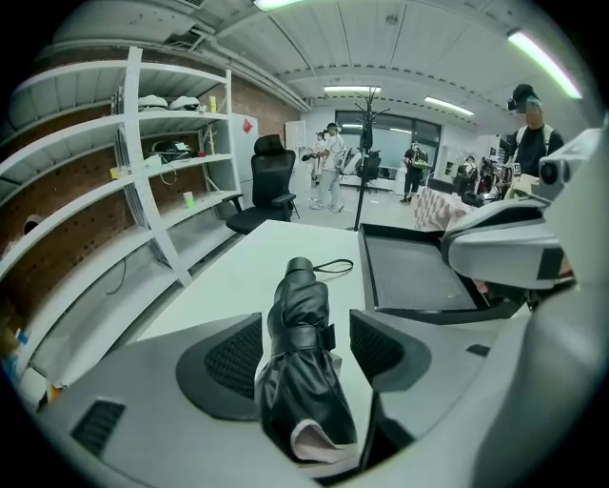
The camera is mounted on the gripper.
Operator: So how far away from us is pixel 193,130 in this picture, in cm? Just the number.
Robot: 116.2
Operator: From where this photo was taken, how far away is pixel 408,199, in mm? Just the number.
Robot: 3234
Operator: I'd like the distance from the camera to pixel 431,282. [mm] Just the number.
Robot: 192
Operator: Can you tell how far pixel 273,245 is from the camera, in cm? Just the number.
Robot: 30.6
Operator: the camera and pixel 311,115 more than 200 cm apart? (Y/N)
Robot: Y.
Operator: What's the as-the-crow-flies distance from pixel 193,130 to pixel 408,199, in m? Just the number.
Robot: 4.498
